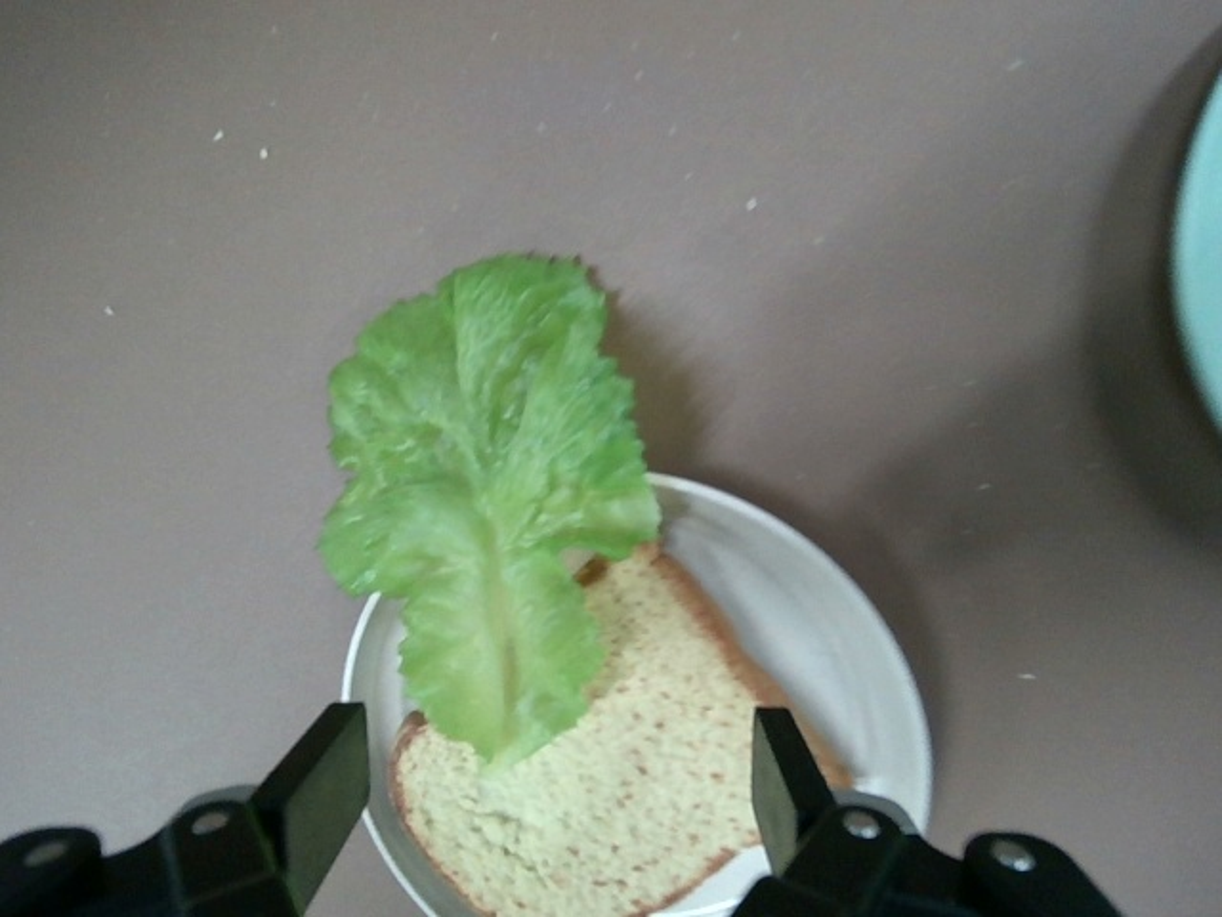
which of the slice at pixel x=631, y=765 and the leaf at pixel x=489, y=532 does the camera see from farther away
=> The slice
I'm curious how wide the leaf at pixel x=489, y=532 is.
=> 4.1 in
